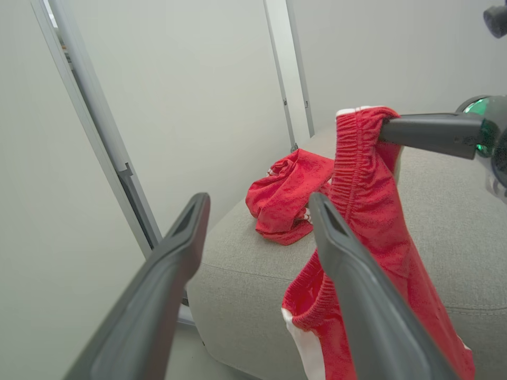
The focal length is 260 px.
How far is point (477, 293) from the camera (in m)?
0.279
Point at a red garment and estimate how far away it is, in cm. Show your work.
Pixel: (299, 176)
Endpoints: (268, 238), (304, 150)
Span in pixels = √((304 − 268)² + (238 − 150)²) = 95 px
Real span ≈ 16.2 cm
Depth = focal length × real span ÷ span in pixels = 260 × 16.2 ÷ 95 = 44.3 cm
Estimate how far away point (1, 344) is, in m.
0.422
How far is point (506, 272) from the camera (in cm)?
28.7
